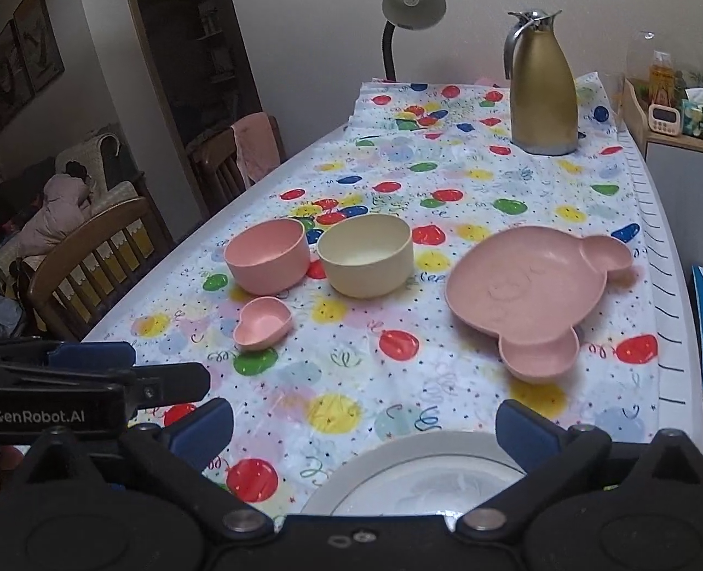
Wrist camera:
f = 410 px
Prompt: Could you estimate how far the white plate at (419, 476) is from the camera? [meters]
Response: ~0.262 meters

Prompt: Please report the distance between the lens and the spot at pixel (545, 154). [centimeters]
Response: ~68.4 centimeters

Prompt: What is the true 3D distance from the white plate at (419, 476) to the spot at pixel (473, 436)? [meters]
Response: ~0.048 meters

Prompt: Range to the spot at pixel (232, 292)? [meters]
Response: ~0.529 meters

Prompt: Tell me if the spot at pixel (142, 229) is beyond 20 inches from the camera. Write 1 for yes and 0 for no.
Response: 1

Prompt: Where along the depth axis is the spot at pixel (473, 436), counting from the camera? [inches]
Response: ~10.4 inches

